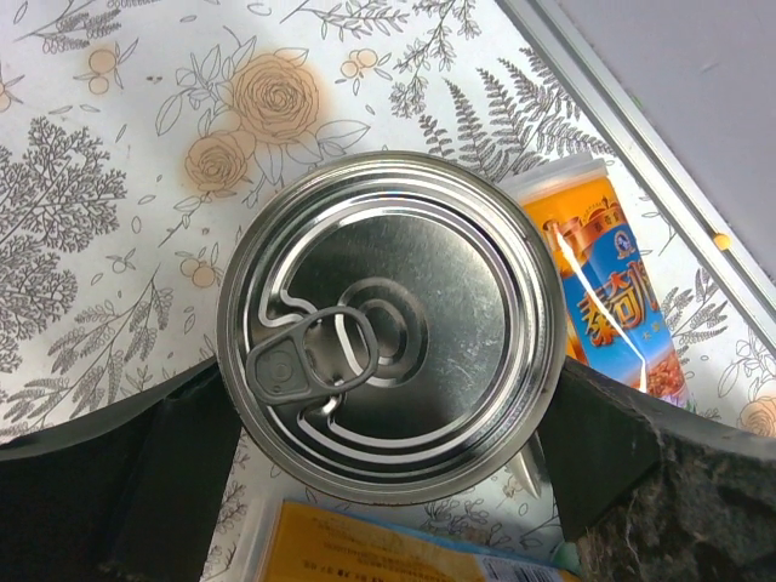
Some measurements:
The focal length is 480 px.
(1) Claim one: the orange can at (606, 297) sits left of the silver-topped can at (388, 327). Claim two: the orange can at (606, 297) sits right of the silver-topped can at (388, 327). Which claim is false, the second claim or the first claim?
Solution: the first claim
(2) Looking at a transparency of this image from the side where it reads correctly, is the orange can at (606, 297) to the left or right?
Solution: right
